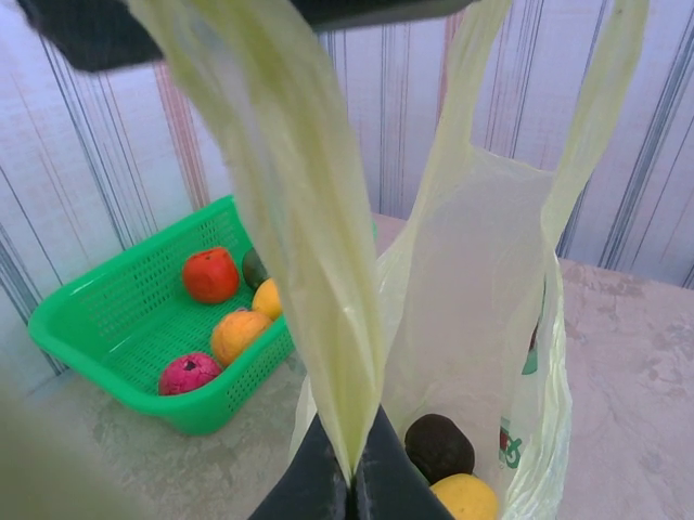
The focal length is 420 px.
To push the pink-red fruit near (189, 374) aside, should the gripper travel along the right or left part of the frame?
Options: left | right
left
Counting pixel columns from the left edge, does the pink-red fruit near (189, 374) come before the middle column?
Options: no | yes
yes
